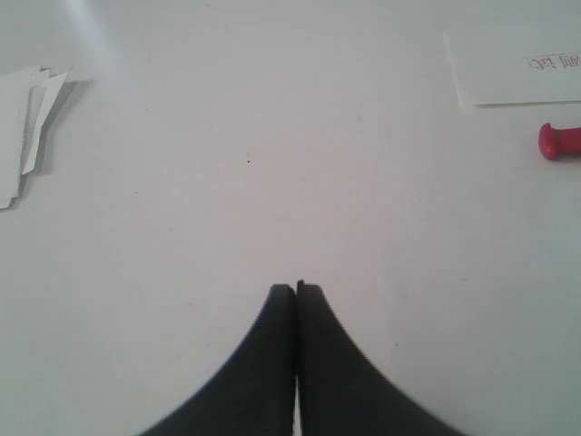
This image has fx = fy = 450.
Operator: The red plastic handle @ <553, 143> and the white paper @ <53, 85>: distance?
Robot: Approximately 40.4 centimeters.
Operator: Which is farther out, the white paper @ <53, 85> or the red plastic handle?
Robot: The white paper.
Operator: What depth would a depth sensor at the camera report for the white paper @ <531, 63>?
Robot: Approximately 34.0 centimeters.
